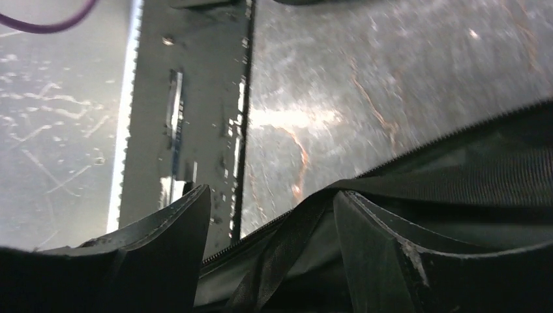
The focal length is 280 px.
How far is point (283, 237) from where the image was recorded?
0.20 metres

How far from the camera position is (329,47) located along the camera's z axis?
0.714 feet

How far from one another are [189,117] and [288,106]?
89 mm

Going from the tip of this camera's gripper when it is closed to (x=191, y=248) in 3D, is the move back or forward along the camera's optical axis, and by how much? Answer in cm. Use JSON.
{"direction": "back", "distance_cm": 4.2}

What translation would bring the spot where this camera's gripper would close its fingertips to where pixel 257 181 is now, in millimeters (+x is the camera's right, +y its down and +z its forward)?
(-13, 2, 75)

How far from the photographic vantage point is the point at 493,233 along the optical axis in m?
0.17

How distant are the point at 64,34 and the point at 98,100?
0.315 feet

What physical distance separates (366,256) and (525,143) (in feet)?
0.49

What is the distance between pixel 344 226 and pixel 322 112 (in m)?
0.11

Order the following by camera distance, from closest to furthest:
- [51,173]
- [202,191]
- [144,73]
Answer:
[202,191] → [144,73] → [51,173]

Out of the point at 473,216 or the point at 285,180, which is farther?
the point at 285,180

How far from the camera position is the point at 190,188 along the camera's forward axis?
0.24 meters

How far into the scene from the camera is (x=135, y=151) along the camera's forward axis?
0.849 feet

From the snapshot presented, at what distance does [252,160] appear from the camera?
22.8cm

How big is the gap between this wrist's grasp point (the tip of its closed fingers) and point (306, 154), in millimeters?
72

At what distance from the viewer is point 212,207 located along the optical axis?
0.766 ft

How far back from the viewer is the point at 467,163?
17.7cm

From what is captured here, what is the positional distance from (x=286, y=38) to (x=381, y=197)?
14.4cm

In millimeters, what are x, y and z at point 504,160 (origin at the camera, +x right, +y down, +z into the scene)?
(139, 2, 169)

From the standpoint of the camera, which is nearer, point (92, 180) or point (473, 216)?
point (473, 216)

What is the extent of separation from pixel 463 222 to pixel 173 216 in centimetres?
17.2

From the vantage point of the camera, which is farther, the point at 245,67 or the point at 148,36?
the point at 148,36

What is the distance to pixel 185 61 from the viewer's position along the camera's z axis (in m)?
0.25

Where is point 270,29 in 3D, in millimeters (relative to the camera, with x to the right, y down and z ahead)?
(-4, -106, 234)

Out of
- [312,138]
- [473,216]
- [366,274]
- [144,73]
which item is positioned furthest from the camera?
[144,73]

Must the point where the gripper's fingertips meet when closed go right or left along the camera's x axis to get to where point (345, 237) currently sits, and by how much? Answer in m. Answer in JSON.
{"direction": "right", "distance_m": 0.031}

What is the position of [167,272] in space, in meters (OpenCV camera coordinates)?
(-0.033, 0.035, 0.085)
